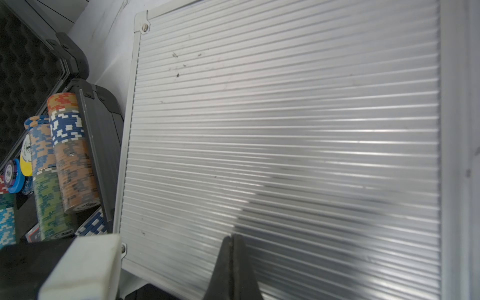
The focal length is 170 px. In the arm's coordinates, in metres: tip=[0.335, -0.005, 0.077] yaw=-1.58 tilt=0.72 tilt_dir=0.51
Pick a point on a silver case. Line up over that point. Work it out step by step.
Silver case: pixel (285, 116)
Going straight down, the gripper lands at: (238, 242)
Gap right in the picture ~ 0.029 m
Gap up in the picture ~ 0.066 m
Picture right, in the arm's axes = (cos(yaw), sin(yaw)) = (cos(-1.58), sin(-1.58)) = (-0.009, -1.000)
Picture up, in the arm's axes = (-sin(yaw), cos(yaw)) = (1.000, -0.009)
Move = gap right * picture right + gap up * picture up = 0.029 * (-0.009, -1.000) + 0.066 * (1.000, -0.009) = (0.066, -0.030) m
Goal = tip + move = (0.335, -0.005) + (0.066, -0.030) = (0.401, -0.035) m
Distance to move = sqrt(0.066**2 + (-0.030)**2) = 0.072 m
Lined up before moving (within 0.02 m)? 0.072 >= 0.02, so no
